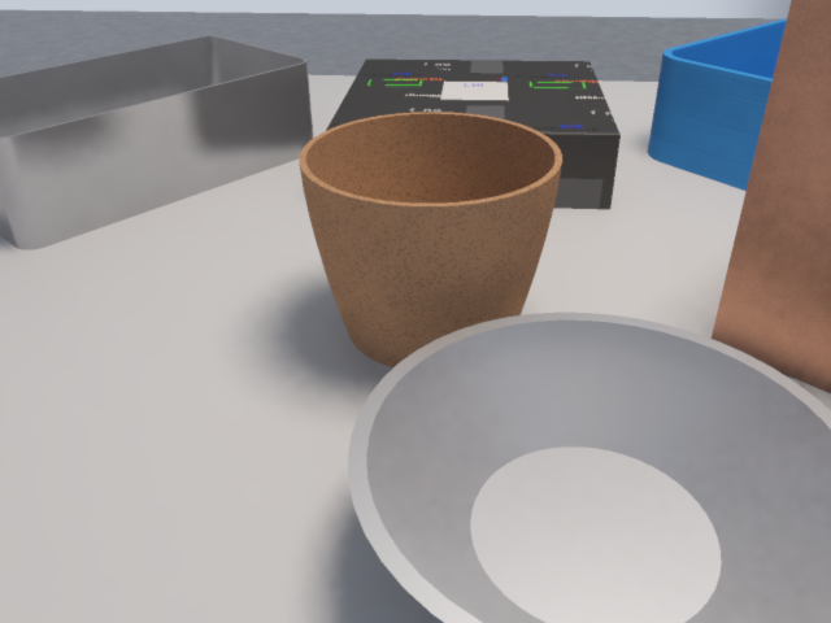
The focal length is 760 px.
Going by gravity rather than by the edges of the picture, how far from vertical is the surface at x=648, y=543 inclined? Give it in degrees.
90
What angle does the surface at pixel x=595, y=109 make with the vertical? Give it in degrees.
90
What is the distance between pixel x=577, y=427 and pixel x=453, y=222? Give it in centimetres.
7.8
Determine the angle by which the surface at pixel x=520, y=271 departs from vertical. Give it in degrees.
10
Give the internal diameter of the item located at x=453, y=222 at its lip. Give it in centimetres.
9.2
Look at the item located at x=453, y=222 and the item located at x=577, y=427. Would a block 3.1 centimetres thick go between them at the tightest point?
no
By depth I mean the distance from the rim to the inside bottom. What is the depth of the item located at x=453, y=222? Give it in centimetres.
7.2
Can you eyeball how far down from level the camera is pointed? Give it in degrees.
32
